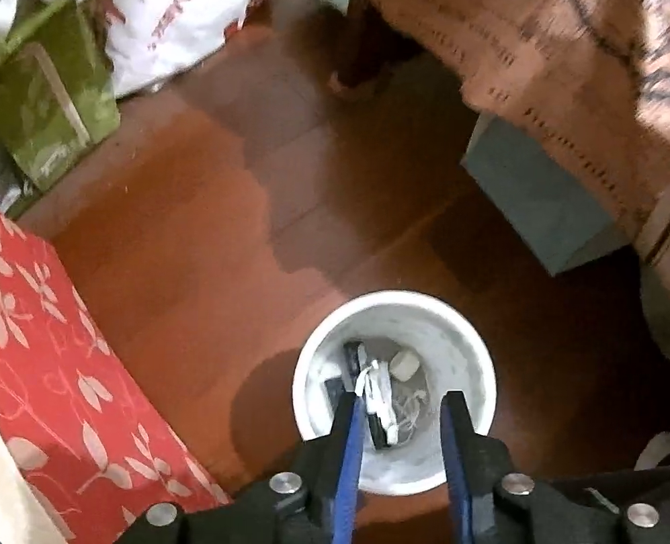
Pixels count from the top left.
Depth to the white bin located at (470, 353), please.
37.2 cm.
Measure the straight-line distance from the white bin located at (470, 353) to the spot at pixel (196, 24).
67.6 cm.
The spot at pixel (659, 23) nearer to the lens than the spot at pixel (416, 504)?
Yes.
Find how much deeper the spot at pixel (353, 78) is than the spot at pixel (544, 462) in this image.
13.2 cm.
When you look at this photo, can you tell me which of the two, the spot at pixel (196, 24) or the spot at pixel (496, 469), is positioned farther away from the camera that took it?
The spot at pixel (196, 24).
